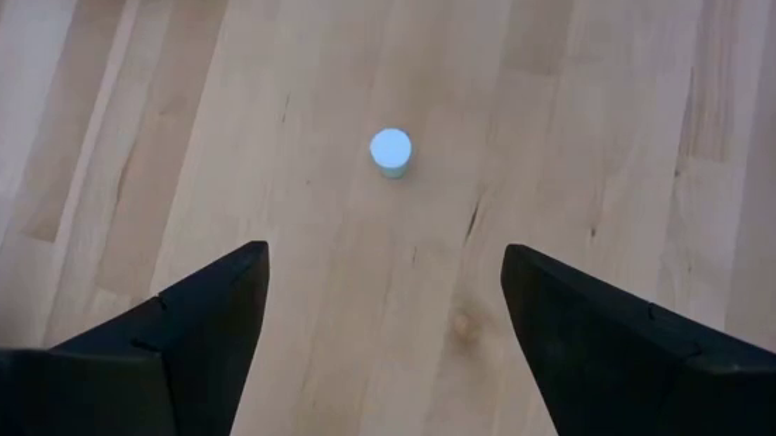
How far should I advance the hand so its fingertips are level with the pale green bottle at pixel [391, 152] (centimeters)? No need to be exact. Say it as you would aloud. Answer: nineteen centimetres
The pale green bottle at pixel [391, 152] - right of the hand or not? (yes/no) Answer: yes
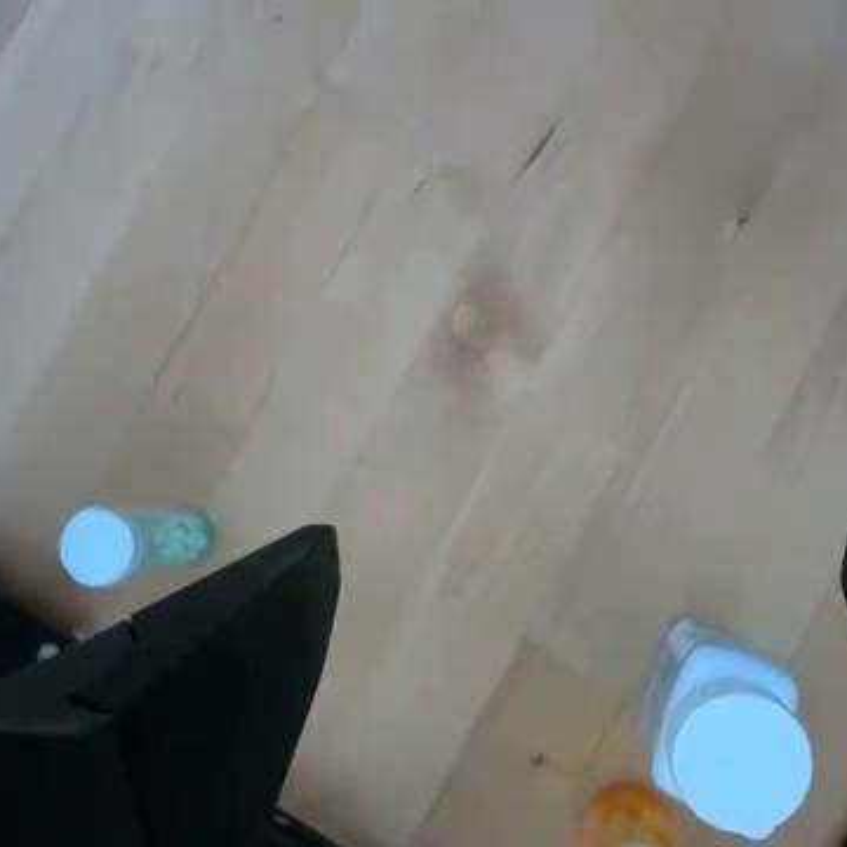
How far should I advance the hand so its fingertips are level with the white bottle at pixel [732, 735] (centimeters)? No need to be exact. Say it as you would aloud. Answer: eight centimetres
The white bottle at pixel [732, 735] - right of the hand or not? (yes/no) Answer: yes
